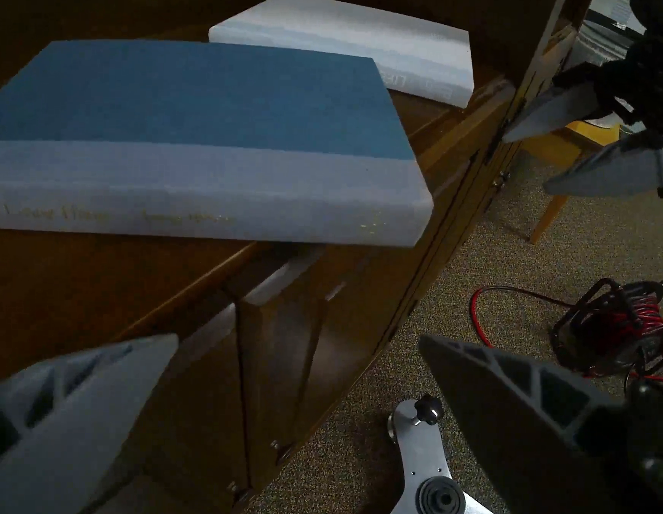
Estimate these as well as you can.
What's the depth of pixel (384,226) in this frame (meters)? 0.170 meters
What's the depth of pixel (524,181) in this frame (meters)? 1.675 meters
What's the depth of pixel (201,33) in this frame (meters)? 0.350 meters
